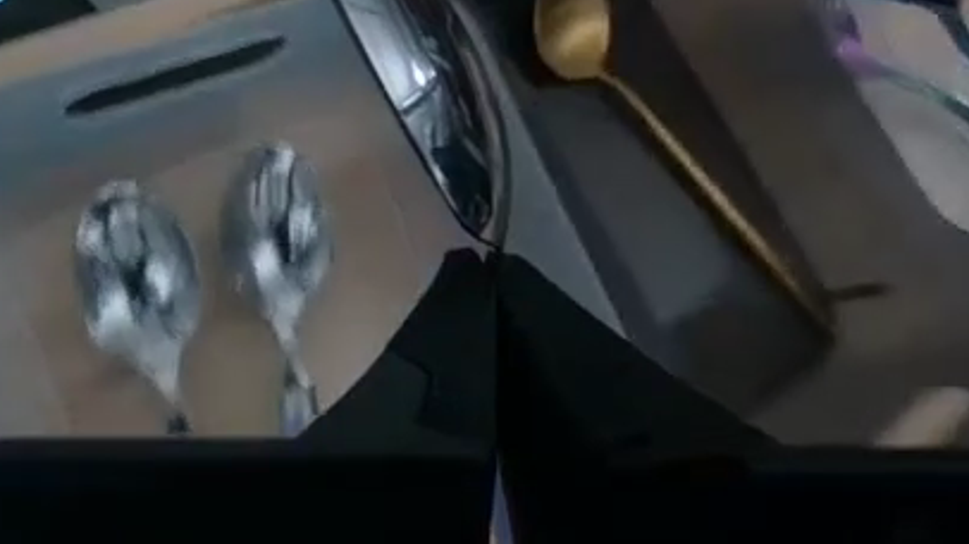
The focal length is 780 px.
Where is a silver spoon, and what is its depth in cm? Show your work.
Location: (139, 275)
Edge pixels: (122, 183), (156, 387)
Span in the image = √((156 − 122)² + (387 − 183)²) = 207 px
Physical span ≈ 6.1 cm
Depth = focal length × physical span / span in the image = 780 × 6.1 / 207 = 23.0 cm
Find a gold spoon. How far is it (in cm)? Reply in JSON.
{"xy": [574, 17], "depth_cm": 28.8}
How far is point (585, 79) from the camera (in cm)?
29.6
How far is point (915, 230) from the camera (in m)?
0.266
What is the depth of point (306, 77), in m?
0.254
